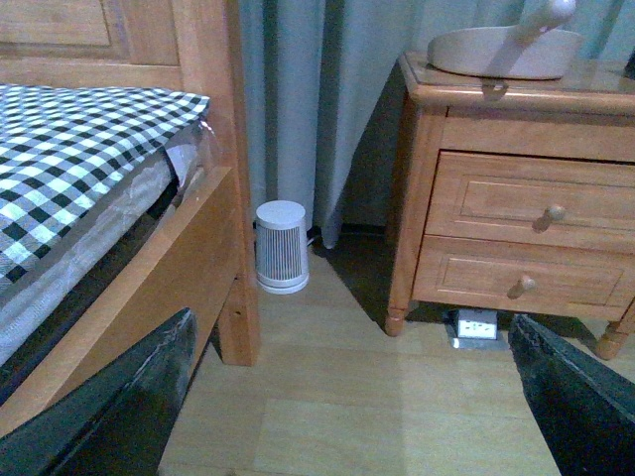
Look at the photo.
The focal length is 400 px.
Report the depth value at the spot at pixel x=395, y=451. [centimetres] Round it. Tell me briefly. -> The spot at pixel x=395, y=451 is at a depth of 64 cm.
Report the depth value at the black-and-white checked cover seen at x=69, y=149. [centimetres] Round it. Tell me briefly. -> The black-and-white checked cover seen at x=69, y=149 is at a depth of 29 cm.
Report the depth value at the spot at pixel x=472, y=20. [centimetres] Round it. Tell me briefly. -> The spot at pixel x=472, y=20 is at a depth of 81 cm.
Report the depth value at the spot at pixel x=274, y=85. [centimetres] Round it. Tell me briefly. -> The spot at pixel x=274, y=85 is at a depth of 86 cm.
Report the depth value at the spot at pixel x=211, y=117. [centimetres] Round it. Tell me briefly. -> The spot at pixel x=211, y=117 is at a depth of 51 cm.
